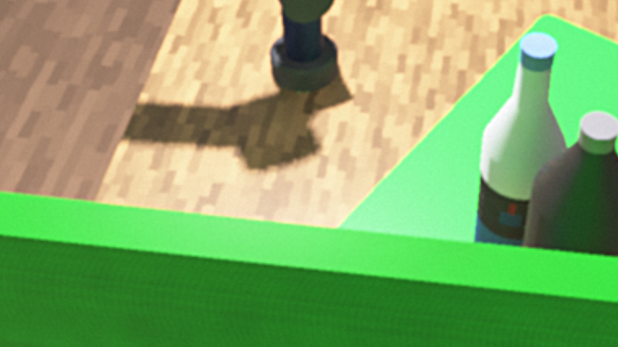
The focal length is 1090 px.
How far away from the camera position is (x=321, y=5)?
1.213 m

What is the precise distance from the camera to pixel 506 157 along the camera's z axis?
37.24 inches

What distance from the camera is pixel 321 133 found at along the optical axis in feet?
4.103

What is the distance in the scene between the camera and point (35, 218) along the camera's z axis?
1.396ft

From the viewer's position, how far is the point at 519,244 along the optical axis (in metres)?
1.018

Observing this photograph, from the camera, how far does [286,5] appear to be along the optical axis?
119.7 cm

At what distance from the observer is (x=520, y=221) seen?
99.3 cm
